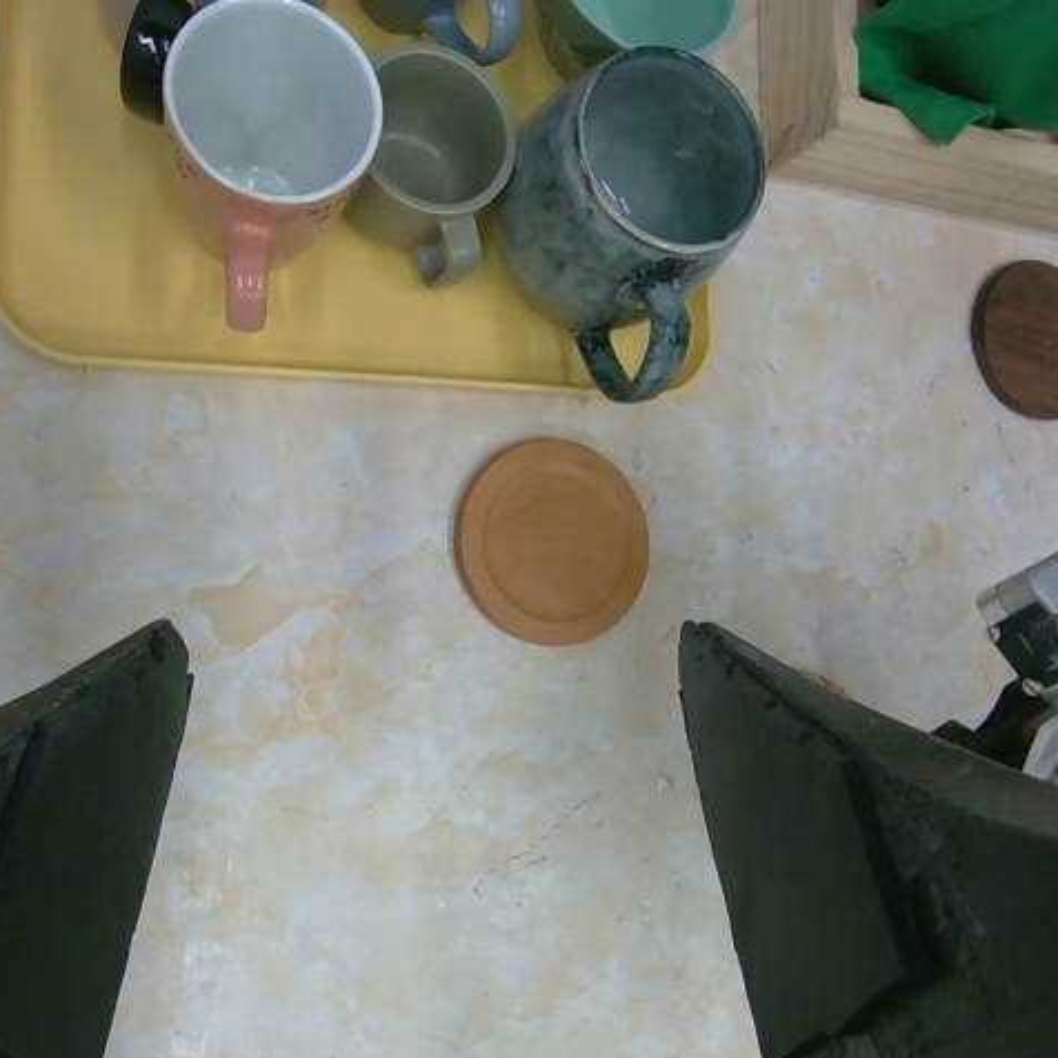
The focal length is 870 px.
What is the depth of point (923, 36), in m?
0.38
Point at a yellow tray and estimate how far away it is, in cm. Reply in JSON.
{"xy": [98, 278], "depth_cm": 33.4}
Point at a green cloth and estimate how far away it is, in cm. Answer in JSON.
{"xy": [1032, 65], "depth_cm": 38.0}
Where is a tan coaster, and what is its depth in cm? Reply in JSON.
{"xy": [554, 534], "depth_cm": 37.7}
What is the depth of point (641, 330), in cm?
40.1
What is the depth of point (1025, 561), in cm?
46.1
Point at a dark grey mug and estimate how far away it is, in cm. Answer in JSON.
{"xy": [656, 190], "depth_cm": 37.2}
